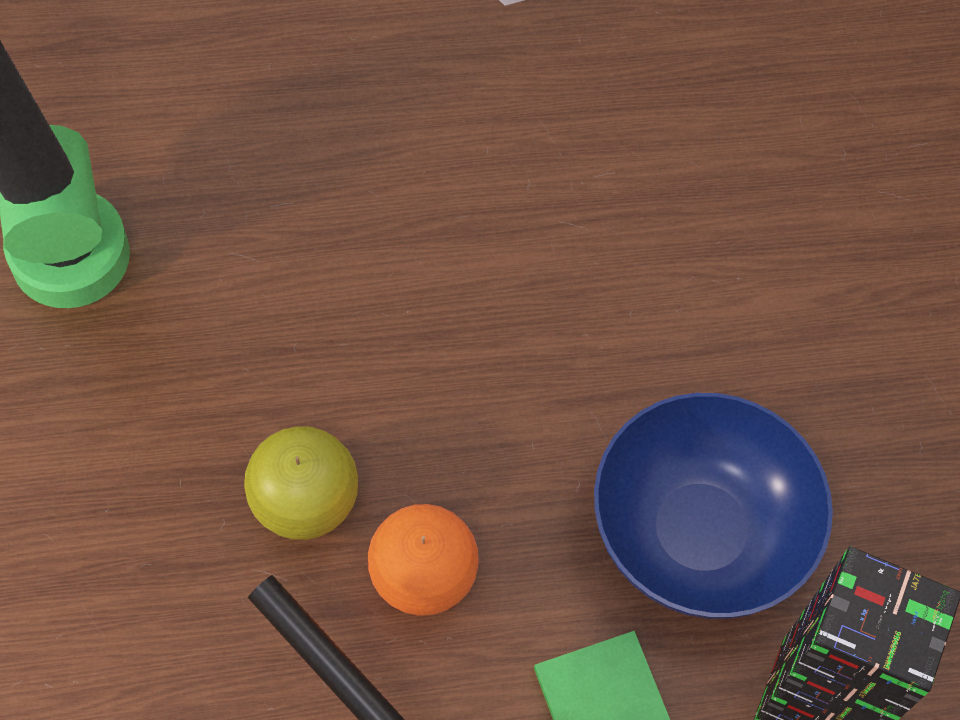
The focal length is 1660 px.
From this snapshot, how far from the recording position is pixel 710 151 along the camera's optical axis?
1.374 metres

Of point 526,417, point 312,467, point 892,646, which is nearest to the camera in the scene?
point 892,646

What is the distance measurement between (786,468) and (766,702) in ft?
0.600

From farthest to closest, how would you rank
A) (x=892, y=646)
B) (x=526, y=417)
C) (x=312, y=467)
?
(x=526, y=417), (x=312, y=467), (x=892, y=646)

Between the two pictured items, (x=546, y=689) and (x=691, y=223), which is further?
(x=691, y=223)

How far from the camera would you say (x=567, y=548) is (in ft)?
4.008

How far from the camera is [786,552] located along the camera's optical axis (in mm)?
1206

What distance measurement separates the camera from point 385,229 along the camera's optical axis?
1333 millimetres

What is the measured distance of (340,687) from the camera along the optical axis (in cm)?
106.3

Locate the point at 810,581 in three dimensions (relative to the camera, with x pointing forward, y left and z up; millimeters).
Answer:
(1217, -242, -162)

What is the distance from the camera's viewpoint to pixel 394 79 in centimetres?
139.5

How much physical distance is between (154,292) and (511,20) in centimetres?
38.9

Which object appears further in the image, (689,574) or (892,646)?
(689,574)

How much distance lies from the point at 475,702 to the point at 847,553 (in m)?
0.305

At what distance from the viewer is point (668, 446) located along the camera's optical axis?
4.066 feet

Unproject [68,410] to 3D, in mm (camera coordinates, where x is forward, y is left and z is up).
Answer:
(1256, 311, -38)

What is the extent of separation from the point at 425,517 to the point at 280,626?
0.139 metres

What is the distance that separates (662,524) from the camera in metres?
1.228

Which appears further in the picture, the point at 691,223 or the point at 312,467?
the point at 691,223

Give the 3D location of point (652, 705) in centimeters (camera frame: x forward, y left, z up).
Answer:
(116.5, -12.1, -24.2)

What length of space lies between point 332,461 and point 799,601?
0.354 m

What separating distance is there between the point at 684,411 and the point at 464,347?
0.181 m

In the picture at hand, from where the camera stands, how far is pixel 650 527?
1226 mm
